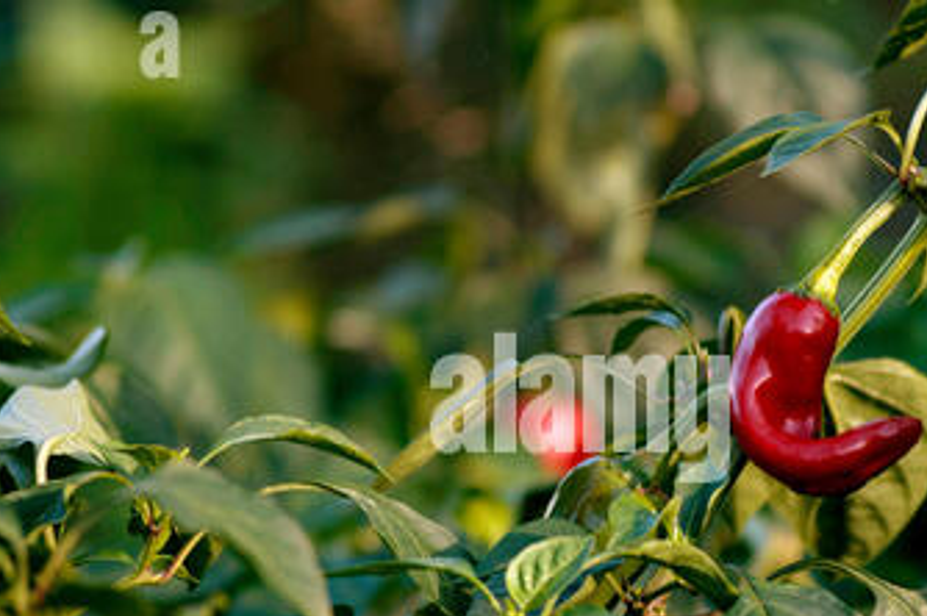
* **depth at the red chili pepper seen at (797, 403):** 504 mm.
